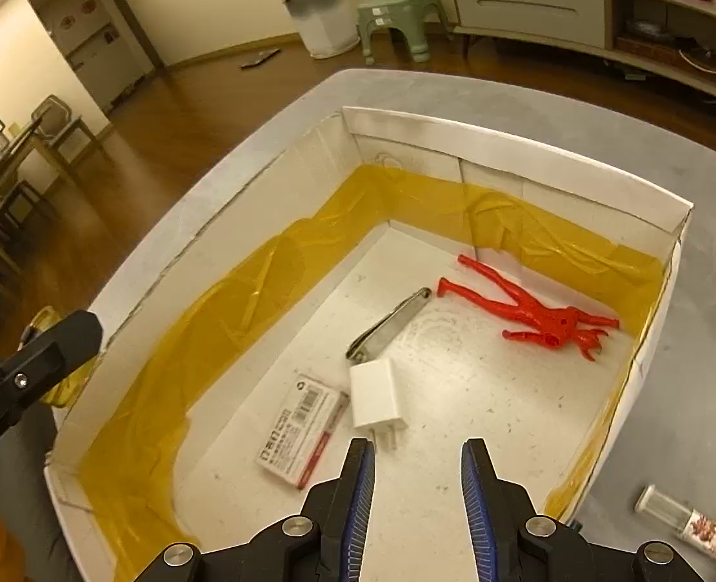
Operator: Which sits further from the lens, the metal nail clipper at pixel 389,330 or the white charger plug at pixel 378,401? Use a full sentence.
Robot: Looking at the white charger plug at pixel 378,401 and the metal nail clipper at pixel 389,330, the one further back is the metal nail clipper.
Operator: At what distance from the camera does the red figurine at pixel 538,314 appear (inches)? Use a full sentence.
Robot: The red figurine at pixel 538,314 has a depth from the camera of 9.4 inches.
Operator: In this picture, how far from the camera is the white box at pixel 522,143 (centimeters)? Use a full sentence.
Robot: Looking through the camera, the white box at pixel 522,143 is about 17.6 centimeters away.
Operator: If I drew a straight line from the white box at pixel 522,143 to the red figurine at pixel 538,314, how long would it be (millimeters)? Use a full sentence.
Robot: The distance from the white box at pixel 522,143 to the red figurine at pixel 538,314 is 114 millimeters.
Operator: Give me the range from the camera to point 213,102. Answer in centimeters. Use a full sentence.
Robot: Point 213,102 appears at a camera distance of 232.6 centimeters.
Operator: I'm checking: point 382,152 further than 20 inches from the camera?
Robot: no
